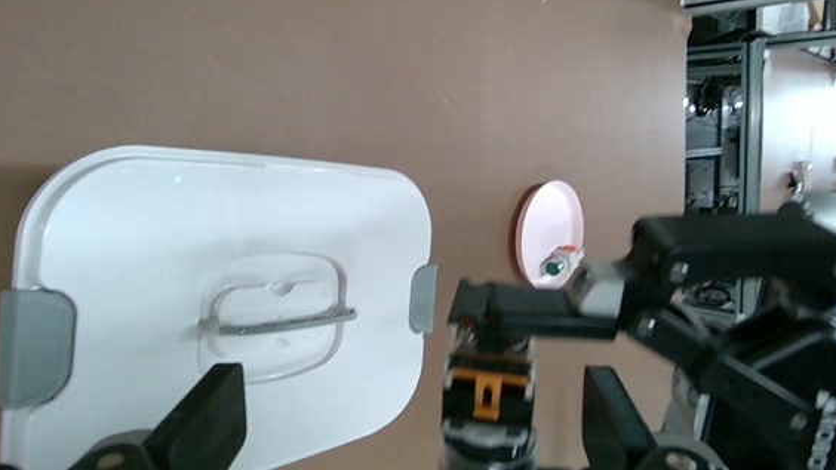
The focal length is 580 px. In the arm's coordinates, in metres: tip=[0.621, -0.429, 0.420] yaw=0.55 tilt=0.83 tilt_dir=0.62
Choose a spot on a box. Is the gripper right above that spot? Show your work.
Box: at (147, 246)
Where the gripper would land: (108, 276)
Error right in the image ≈ 0.023 m
Error up in the image ≈ 0.016 m
Image right, in the arm's axes = (cos(yaw), sin(yaw)) = (cos(0.55), sin(0.55)) = (0.853, 0.523)
Image up, in the arm's axes = (-sin(yaw), cos(yaw)) = (-0.523, 0.853)
Move = error right * image right + error up * image up = 0.023 * (0.853, 0.523) + 0.016 * (-0.523, 0.853) = (0.011, 0.026) m
Target = tip + move = (0.621, -0.429) + (0.011, 0.026) = (0.632, -0.403) m
Length of the move = sqrt(0.011^2 + 0.026^2) = 0.028 m
Lined up (within 0.02 m)? 0.028 >= 0.02, so no
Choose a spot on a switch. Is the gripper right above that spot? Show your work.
Switch: at (489, 389)
Where the gripper would land: (108, 276)
Error right in the image ≈ 0.100 m
Error up in the image ≈ -0.043 m
Image right, in the arm's axes = (cos(yaw), sin(yaw)) = (cos(0.55), sin(0.55)) = (0.853, 0.523)
Image up, in the arm's axes = (-sin(yaw), cos(yaw)) = (-0.523, 0.853)
Move = error right * image right + error up * image up = 0.100 * (0.853, 0.523) + (-0.043) * (-0.523, 0.853) = (0.108, 0.016) m
Target = tip + move = (0.621, -0.429) + (0.108, 0.016) = (0.729, -0.413) m
Length of the move = sqrt(0.108^2 + 0.016^2) = 0.109 m
Lined up (within 0.02 m)? 0.109 >= 0.02, so no
